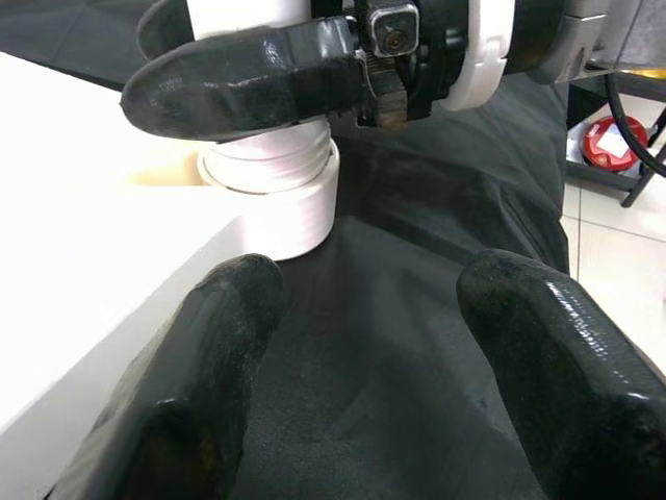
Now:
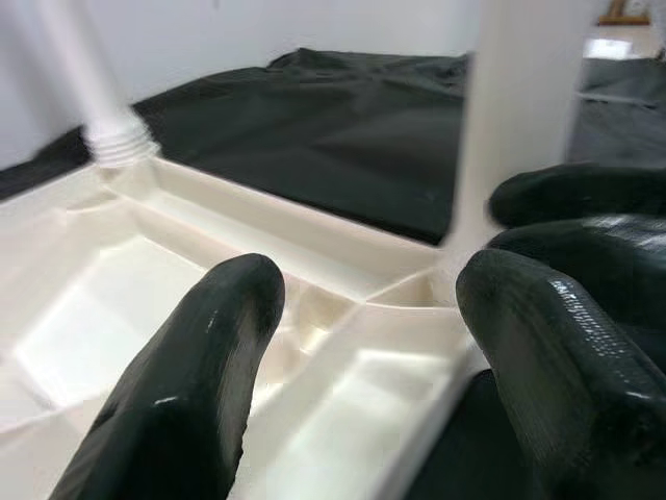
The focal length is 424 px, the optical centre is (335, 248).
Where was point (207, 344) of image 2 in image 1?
on the gripper
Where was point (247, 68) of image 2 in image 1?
out of view
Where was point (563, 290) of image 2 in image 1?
on the gripper
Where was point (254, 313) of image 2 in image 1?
on the gripper
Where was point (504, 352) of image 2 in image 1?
on the gripper
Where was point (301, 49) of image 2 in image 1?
out of view
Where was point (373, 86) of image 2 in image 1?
out of view
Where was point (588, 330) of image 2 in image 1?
on the gripper
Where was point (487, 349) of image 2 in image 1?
on the gripper
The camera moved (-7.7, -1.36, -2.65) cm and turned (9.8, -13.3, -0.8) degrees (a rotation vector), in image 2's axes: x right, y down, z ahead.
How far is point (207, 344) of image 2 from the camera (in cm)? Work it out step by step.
Match in image 1: it moves with the camera, so can't triangulate
Depth: about 6.3 cm
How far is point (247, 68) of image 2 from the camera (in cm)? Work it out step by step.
Match in image 1: out of view, so can't triangulate
Depth: about 58.0 cm
